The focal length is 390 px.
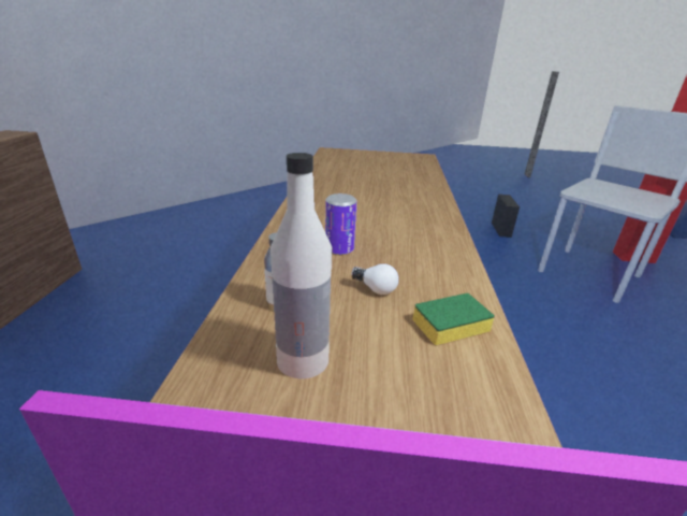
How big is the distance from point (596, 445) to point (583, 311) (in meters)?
0.80

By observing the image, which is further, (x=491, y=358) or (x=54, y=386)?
(x=54, y=386)

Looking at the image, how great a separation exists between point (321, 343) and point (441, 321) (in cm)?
20.4

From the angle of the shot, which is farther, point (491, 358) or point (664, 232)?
point (664, 232)

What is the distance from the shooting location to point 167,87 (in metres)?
2.52

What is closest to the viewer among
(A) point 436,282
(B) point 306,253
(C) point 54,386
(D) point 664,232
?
(B) point 306,253

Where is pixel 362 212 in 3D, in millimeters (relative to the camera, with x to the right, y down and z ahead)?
(53, -128, 1094)

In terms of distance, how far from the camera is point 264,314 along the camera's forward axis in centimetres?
67.1

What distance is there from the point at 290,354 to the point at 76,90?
96.71 inches

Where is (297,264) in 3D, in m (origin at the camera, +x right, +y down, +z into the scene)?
(-0.053, 0.008, 0.458)

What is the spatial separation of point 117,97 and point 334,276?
229.2 centimetres

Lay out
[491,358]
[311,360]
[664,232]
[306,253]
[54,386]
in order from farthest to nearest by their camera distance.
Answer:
[664,232] → [54,386] → [491,358] → [311,360] → [306,253]

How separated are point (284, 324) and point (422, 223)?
0.63 meters

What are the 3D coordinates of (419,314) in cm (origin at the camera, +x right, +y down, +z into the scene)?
(12.5, 9.3, 64.7)

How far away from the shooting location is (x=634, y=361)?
1.58m

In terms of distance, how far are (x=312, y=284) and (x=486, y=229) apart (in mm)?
2437

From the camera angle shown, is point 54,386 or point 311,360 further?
point 54,386

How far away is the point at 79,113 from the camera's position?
225.8cm

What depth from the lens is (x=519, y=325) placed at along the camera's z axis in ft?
5.77

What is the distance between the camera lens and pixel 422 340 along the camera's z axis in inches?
24.72

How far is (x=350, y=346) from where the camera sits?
23.94 inches

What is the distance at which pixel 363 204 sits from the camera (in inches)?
45.08

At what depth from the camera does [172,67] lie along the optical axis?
2491 millimetres
